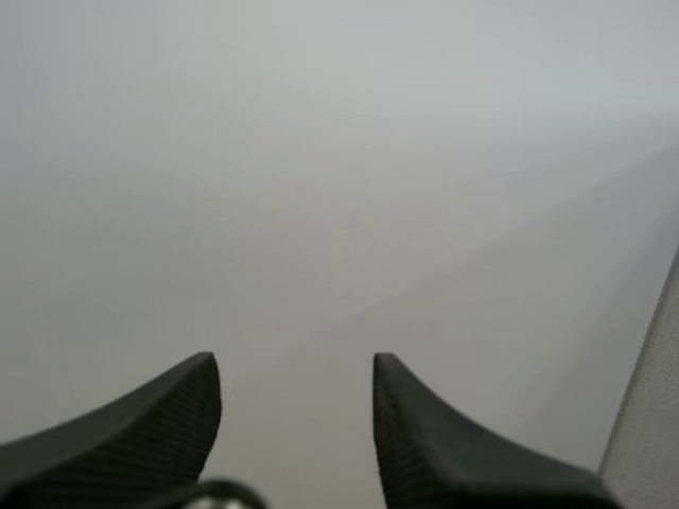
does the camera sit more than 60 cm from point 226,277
No.

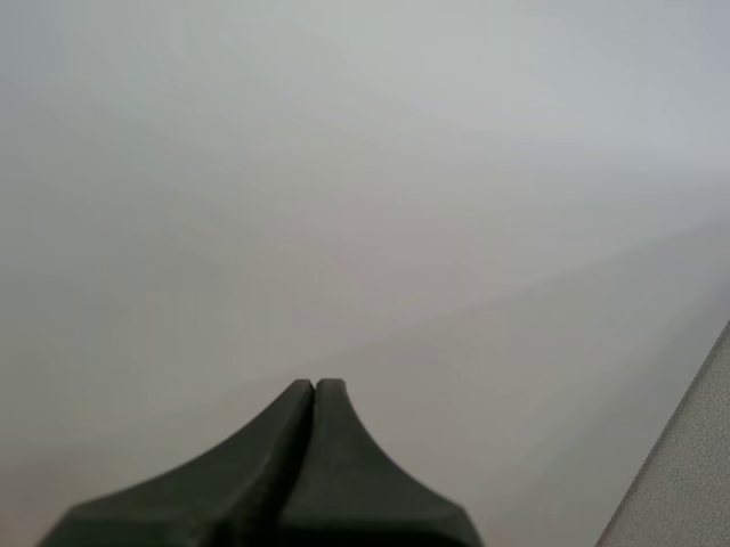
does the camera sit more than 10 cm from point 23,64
Yes.

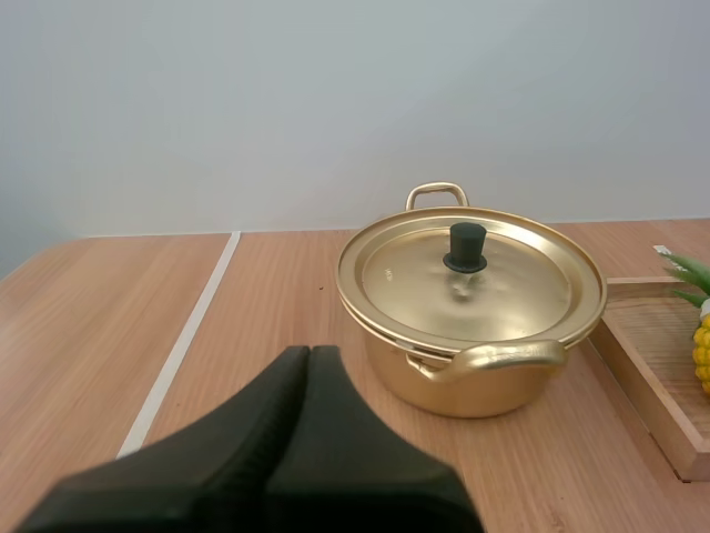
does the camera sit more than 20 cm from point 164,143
Yes.

